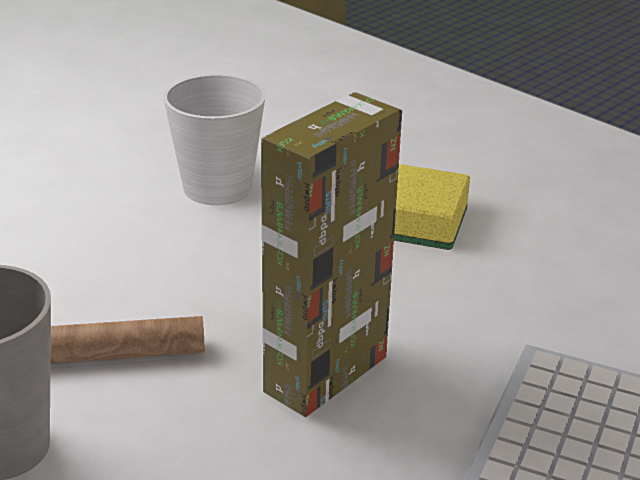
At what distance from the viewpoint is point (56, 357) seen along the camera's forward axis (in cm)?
74.8

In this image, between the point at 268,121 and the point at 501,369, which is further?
the point at 268,121

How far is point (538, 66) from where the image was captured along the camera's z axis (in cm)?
337.6

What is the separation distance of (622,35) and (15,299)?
3.207 metres

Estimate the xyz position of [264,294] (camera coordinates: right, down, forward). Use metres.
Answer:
(-0.034, 0.033, 0.695)

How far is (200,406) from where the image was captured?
2.385 feet

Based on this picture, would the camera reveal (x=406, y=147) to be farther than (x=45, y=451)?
Yes

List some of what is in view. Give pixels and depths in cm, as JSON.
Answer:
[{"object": "cup", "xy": [216, 140], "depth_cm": 89.5}]

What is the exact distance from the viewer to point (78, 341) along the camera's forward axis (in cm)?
74.7

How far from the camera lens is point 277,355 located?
712mm

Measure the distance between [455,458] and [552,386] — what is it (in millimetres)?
86

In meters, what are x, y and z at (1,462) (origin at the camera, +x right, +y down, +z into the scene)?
(-0.185, 0.129, 0.659)

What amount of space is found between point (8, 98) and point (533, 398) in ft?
2.062

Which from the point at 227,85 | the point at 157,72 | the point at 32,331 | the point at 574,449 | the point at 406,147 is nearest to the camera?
the point at 32,331

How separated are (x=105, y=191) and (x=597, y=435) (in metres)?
0.465

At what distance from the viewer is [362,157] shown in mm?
657

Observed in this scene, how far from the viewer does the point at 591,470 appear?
2.168 feet

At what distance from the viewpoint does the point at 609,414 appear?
70.2cm
